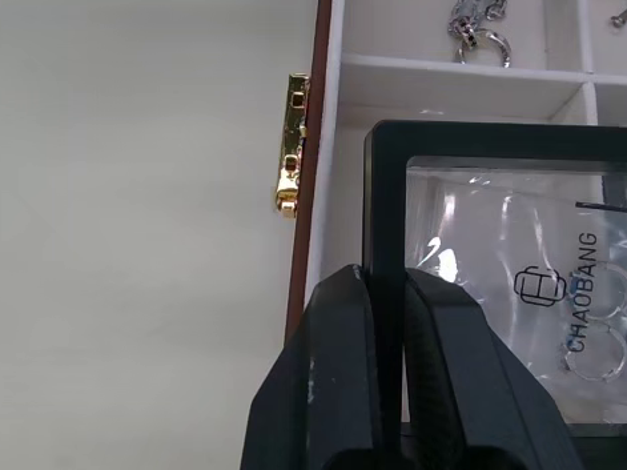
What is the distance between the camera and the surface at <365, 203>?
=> approx. 10.2 centimeters
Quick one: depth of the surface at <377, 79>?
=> approx. 16.3 centimeters
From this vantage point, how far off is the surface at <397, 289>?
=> approx. 9.6 centimeters
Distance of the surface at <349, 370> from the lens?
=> approx. 6.5 centimeters
